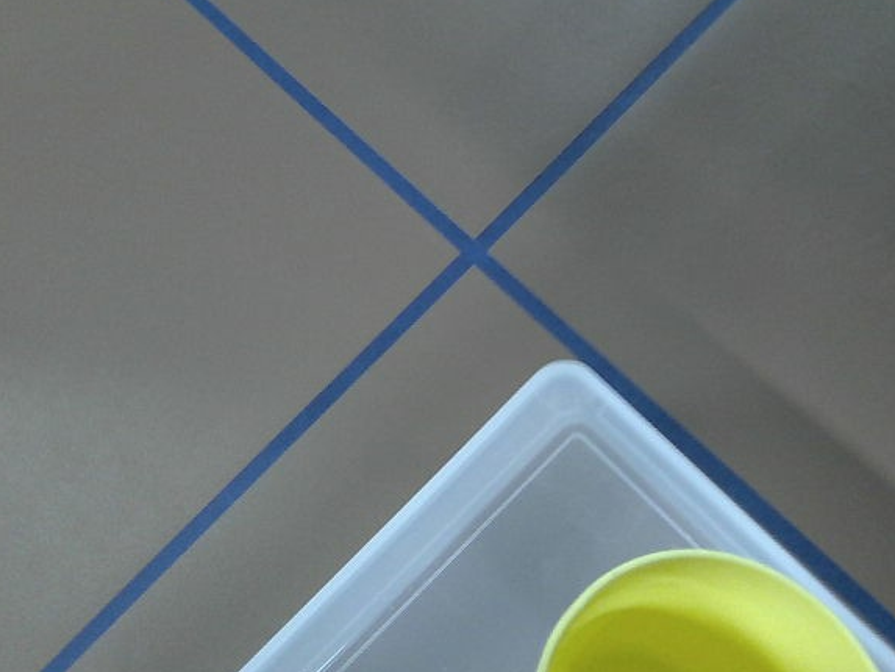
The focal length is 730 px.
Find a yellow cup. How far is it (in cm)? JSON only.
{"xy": [680, 627], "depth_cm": 22.3}
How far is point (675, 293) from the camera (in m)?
0.371
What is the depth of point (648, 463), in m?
0.352
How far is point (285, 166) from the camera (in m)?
0.425
